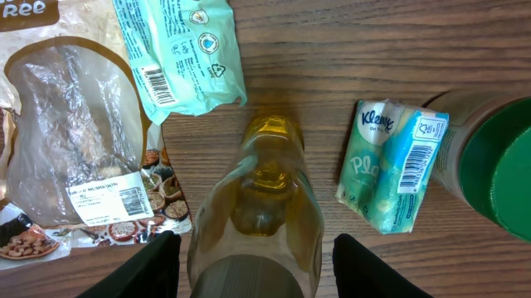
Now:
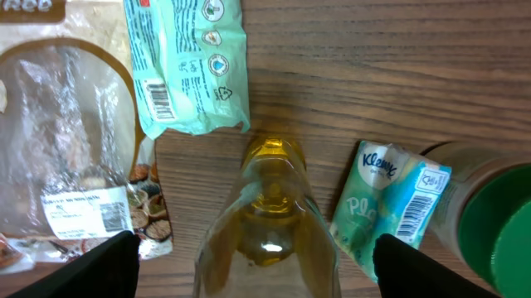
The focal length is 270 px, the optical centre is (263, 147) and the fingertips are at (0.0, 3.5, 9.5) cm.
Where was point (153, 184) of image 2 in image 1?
[165, 167]
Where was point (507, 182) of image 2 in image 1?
[503, 118]
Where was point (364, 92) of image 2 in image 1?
[357, 51]
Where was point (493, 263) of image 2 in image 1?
[492, 198]
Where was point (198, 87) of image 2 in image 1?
[192, 67]
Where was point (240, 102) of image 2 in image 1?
[234, 76]
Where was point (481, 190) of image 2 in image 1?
[478, 130]
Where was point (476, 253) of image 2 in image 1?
[477, 192]
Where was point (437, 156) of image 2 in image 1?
[438, 105]
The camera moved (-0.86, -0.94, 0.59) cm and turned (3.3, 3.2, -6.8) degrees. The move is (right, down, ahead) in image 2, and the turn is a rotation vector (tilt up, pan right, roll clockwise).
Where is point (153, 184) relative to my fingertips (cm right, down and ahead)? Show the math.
Match in image 1: (165, 167)
Lens distortion: small
Without the rotation = (165, 167) rotated by (-3.3, -3.2, 6.8) degrees = (144, 170)
Disparity in y = 170 - 184 = -14 px
Pixels from centre = 170 - 147 = 23 px
Depth = (focal length * move down - pixels from centre * move ahead) / disparity = (270 * (-0.94) - 23 * 0.59) / (-14) = (-253.8 - 13.57) / (-14) = -267.37 / (-14) = 19.1 cm
Right of the camera = (x - centre x) * depth / focal length = (153 - 263) * 19.1 / 270 = -7.8 cm
Down from the camera = (y - centre y) * depth / focal length = (184 - 147) * 19.1 / 270 = 2.6 cm
Offset = (right, down, depth) - fingertips = (-7.8, 2.6, 19.1) - (0.0, 3.5, 9.5) = (-7.8, -0.9, 9.6) cm
Is that point where the fingertips would close? no
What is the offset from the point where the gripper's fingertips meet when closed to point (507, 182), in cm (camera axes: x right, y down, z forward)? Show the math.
Match in image 1: (503, 118)
Lens distortion: small
Without the rotation = (503, 118) rotated by (-3.3, -3.2, 6.8) degrees = (478, 161)
Disparity in x = 478 - 507 = -29 px
Pixels from centre = 478 - 263 = 215 px
Depth = (focal length * move right - pixels from centre * move ahead) / disparity = (270 * (-0.86) - 215 * 0.59) / (-29) = (-232.2 - 126.85) / (-29) = -359.05 / (-29) = 12.4 cm
Right of the camera ~ 11.4 cm
Down from the camera ~ 1.6 cm
Offset = (right, down, depth) - fingertips = (11.4, 1.6, 12.4) - (0.0, 3.5, 9.5) = (11.4, -1.9, 2.9) cm
Is that point where the fingertips would close? no
